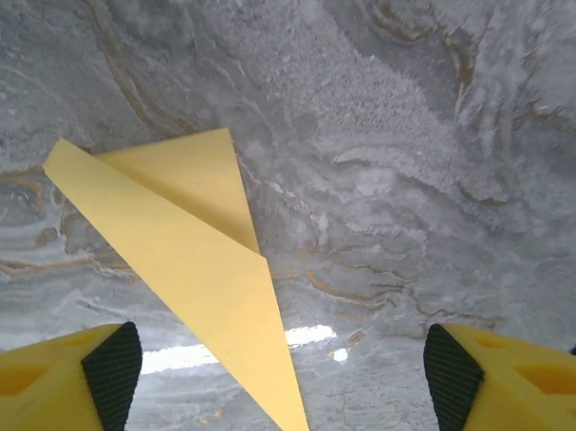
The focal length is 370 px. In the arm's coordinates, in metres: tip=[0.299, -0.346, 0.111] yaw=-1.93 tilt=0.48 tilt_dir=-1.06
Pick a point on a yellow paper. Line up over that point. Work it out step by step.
Yellow paper: at (208, 274)
Where the gripper would land: (225, 266)
Error right in the picture ≈ -0.007 m
Error up in the picture ≈ -0.004 m
Picture right, in the arm's axes = (cos(yaw), sin(yaw)) = (cos(-1.93), sin(-1.93)) = (-0.352, -0.936)
Picture up, in the arm's axes = (-sin(yaw), cos(yaw)) = (0.936, -0.352)
Move = error right × picture right + error up × picture up = -0.007 × (-0.352, -0.936) + (-0.004) × (0.936, -0.352) = (-0.001, 0.008) m
New position = tip + move = (0.299, -0.346) + (-0.001, 0.008) = (0.298, -0.338) m
Distance to move = √((-0.001)² + 0.008²) = 0.008 m
Lined up already (within 0.02 m)? 0.008 < 0.02, so yes
